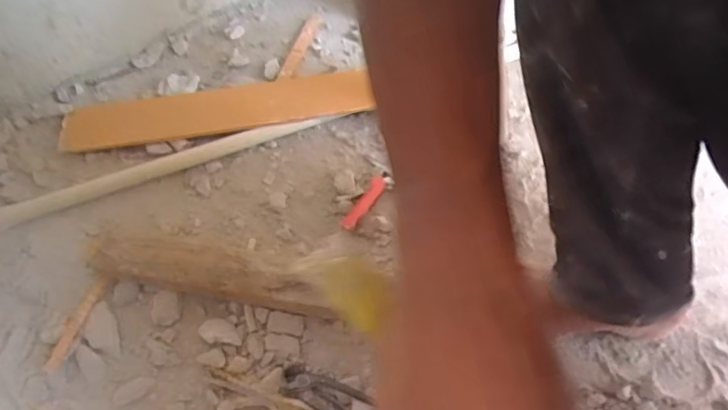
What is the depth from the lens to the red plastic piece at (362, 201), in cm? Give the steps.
Edge pixels: (384, 175), (345, 230)
Actual size parallel to the image plane: about 8.5 cm
Size in pixels = sqrt((384 - 345)^2 + (230 - 175)^2) = 67 px
Focal length: about 540 px
Depth = focal length * actual size / size in pixels = 540 * 8.5 / 67 = 68.5 cm
